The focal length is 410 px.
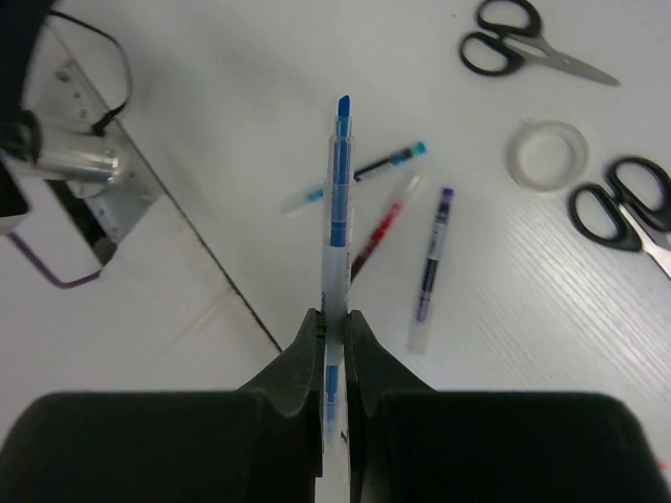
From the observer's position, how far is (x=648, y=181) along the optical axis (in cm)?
28.5

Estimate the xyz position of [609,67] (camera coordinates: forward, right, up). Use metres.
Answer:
(0.290, 0.191, 0.133)

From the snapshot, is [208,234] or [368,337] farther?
[208,234]

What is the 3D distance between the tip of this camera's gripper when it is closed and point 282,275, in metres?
0.247

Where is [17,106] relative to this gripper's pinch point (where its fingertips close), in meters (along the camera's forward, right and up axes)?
(0.029, -0.139, 0.088)

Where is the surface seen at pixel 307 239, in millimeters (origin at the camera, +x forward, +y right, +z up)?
(378, -30, 14)

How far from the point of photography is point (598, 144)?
0.296 m

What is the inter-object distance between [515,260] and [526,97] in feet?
0.405

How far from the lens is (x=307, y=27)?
0.365m

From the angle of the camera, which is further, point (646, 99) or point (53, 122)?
point (53, 122)

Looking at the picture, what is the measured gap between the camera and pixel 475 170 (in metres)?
0.325

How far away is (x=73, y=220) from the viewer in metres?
0.476

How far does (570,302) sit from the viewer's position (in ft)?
1.011

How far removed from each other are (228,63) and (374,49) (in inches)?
5.77

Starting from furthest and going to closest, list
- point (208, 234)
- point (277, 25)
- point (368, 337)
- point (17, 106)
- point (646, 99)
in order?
point (208, 234), point (277, 25), point (646, 99), point (17, 106), point (368, 337)

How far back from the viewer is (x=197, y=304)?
0.422 m

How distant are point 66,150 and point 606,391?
0.510 m

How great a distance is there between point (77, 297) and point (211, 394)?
53.9cm

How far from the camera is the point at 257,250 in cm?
39.7

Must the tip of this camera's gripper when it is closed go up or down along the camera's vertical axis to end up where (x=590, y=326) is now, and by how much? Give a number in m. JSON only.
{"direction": "down", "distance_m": 0.030}

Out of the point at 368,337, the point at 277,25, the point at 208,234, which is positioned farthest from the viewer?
the point at 208,234

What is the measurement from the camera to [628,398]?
299mm

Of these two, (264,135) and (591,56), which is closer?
(591,56)

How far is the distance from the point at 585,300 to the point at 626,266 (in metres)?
0.036

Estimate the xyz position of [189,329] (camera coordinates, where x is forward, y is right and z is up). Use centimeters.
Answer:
(42.7, -15.7, -7.8)

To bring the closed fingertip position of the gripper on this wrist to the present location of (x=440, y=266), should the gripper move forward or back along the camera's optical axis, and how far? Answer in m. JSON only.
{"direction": "forward", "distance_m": 0.190}

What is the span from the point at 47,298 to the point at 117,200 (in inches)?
6.82
